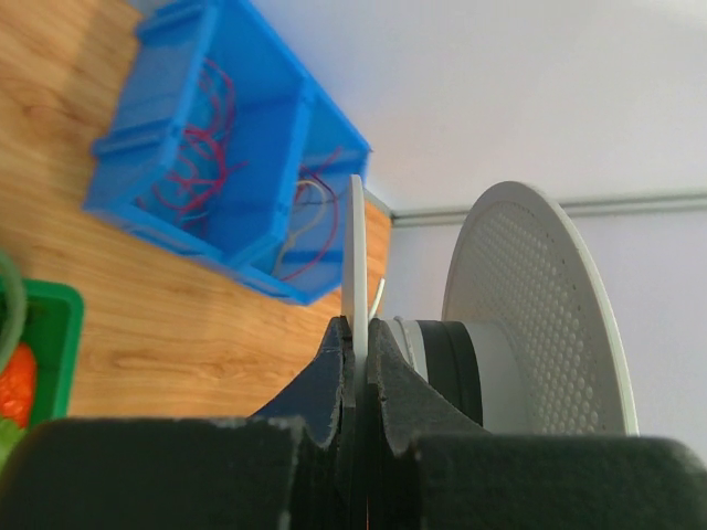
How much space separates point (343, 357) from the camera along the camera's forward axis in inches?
4.25

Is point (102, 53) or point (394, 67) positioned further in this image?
point (394, 67)

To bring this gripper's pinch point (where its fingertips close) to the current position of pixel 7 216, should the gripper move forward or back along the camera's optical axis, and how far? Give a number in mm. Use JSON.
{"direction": "forward", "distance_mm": 235}

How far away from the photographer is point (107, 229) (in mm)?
457

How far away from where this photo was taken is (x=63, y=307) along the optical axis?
36.6 cm

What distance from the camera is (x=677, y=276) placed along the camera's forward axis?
77.8cm

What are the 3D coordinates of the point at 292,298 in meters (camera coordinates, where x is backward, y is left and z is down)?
(-0.615, 0.078, 0.043)

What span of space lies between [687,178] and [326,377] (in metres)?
0.869

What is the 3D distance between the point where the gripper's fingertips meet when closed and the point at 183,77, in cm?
34.5

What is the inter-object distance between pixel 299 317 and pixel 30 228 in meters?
0.389

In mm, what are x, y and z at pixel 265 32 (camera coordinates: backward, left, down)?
(-490, 89, -237)

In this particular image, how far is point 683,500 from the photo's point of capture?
0.099 ft

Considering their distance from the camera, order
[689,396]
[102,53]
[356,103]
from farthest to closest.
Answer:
[689,396], [356,103], [102,53]

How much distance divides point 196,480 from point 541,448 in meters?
0.024

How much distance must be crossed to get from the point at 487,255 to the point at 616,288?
746 millimetres

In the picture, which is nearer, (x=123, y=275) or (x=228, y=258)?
(x=123, y=275)

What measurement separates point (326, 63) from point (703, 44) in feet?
1.340

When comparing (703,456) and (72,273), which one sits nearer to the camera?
(72,273)

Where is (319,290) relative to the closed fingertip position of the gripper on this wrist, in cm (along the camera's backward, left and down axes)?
(-47.9, 4.7, 1.5)

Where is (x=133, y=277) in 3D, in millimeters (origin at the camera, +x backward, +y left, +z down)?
(-480, 219, 13)

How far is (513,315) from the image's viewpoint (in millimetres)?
170

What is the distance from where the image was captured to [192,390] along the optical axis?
0.542 m

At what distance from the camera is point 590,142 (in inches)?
27.15

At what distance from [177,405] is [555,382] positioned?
0.473 metres

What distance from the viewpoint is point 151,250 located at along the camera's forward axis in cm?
49.9

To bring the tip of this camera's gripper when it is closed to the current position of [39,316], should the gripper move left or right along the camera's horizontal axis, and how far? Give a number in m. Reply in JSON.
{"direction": "left", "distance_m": 0.245}

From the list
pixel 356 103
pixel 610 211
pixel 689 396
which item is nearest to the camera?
pixel 356 103
